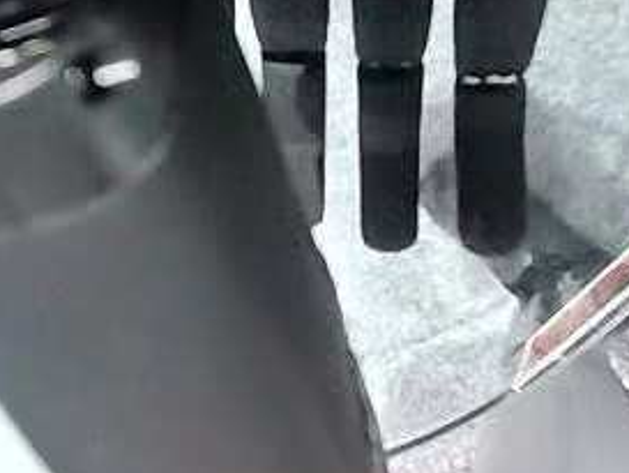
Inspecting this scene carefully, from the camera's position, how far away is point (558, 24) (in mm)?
169

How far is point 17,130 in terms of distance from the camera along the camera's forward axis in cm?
4.6

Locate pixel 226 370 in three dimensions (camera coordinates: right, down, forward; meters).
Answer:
(-0.008, 0.011, 0.063)

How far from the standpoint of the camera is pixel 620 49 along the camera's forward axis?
6.58 inches

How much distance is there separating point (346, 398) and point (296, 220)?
0.023 meters

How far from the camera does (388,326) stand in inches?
7.31

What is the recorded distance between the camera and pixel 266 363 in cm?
6.5

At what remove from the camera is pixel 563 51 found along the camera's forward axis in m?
0.170

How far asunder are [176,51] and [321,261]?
2.8cm

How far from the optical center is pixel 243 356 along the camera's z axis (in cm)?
6.3

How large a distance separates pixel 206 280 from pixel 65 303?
1.1 centimetres

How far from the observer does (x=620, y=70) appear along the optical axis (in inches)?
6.61

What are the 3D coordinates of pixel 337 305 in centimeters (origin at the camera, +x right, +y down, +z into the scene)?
(0.2, 0.7, 7.6)

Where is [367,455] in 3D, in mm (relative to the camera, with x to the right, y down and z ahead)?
(6, 25, 85)

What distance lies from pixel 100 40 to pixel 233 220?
1.8cm

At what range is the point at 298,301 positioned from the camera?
0.066m

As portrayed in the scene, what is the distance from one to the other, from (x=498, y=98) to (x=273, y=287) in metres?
0.080
